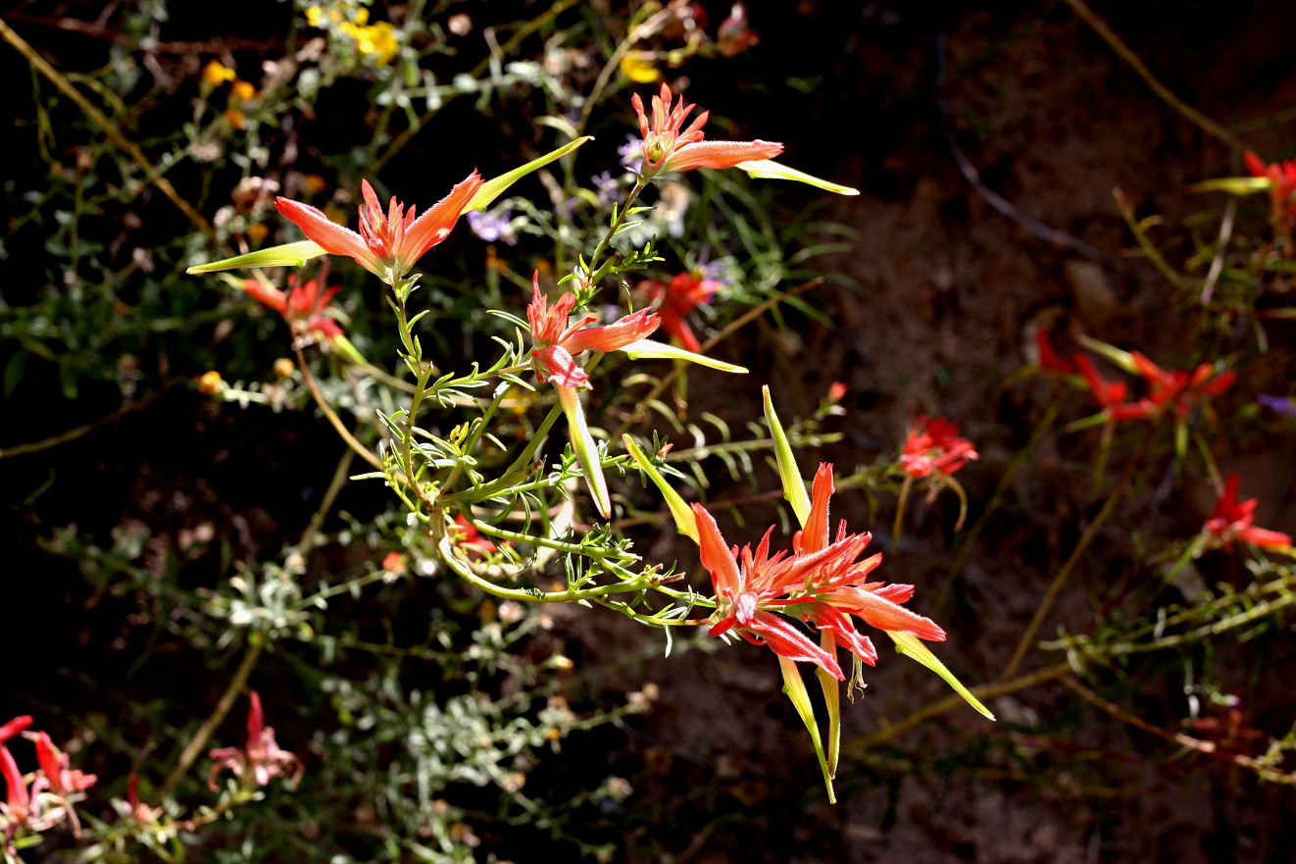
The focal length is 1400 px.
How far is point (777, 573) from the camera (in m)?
0.19
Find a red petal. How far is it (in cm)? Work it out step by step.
Pixel: (719, 156)
Endpoints: (668, 160), (780, 148)
Span in pixels = √((780 - 668)² + (160 - 148)²) = 113 px
Actual span ≈ 1.5 cm
Distance from the camera = focal length · actual span / span in pixels = 1400 · 1.5 / 113 = 18.6 cm
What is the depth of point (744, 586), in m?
0.19
